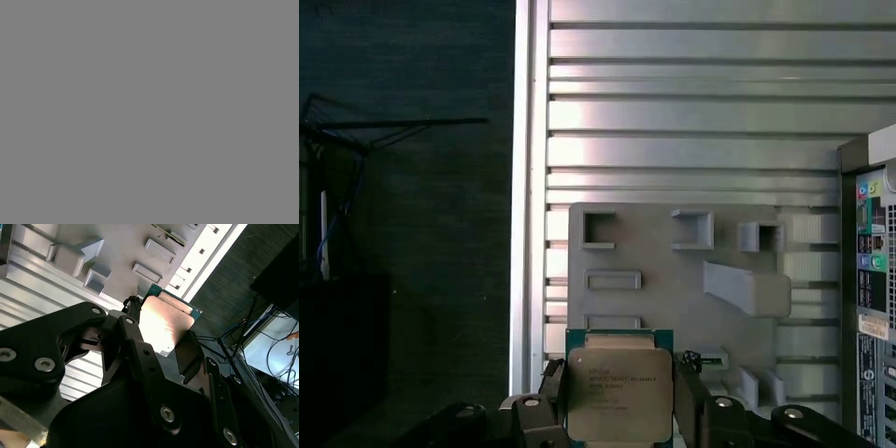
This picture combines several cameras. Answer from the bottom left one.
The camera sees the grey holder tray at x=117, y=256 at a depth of 339 millimetres.
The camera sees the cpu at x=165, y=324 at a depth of 148 millimetres.
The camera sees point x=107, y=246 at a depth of 330 millimetres.
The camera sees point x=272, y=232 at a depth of 1043 millimetres.
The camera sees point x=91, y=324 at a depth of 99 millimetres.
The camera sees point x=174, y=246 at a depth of 328 millimetres.
